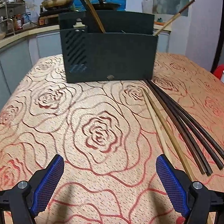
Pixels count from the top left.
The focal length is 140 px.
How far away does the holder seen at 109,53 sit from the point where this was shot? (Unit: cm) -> Depth: 28.3cm.
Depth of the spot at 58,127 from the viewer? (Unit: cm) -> 20.7cm, roughly.
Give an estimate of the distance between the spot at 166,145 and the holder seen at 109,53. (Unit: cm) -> Around 21.4cm, point to point.
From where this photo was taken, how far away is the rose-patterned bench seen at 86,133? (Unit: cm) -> Depth: 19.8cm.
